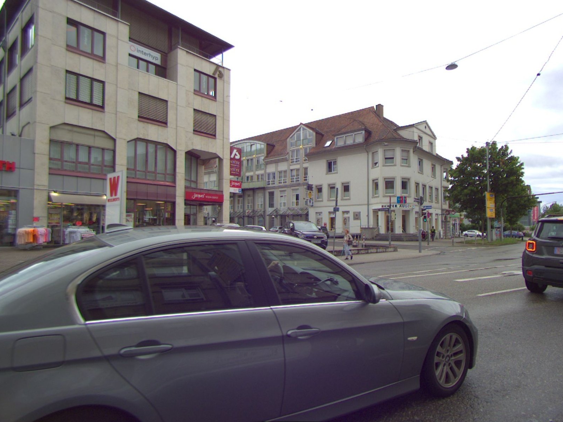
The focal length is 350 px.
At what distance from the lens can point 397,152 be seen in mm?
39226

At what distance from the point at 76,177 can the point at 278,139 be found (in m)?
38.7

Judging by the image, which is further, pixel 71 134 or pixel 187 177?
pixel 187 177

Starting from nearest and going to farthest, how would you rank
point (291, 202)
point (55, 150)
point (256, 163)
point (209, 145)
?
point (55, 150) < point (209, 145) < point (291, 202) < point (256, 163)

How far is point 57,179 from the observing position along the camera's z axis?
20.2 meters

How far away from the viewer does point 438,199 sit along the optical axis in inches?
1974

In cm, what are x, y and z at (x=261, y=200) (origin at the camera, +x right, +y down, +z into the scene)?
(-315, -163, 5569)

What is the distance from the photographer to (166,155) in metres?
25.7

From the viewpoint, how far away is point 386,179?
145 ft

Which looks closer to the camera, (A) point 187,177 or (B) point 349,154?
(A) point 187,177

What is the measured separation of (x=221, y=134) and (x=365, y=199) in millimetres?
20615

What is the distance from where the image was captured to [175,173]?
25.7m

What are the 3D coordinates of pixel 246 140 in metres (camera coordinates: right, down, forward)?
(-5.85, -11.33, 58.53)

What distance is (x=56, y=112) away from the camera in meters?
20.2

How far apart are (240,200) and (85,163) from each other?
37968 mm

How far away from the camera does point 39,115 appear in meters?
19.6

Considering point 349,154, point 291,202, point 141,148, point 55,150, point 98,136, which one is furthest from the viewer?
point 291,202

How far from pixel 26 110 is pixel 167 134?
801 centimetres

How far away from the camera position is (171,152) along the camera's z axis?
85.0 ft

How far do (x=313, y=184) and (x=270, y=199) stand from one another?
10.7 meters

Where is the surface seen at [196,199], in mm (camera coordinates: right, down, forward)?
(-7189, -930, 29797)

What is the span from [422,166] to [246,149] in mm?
28287
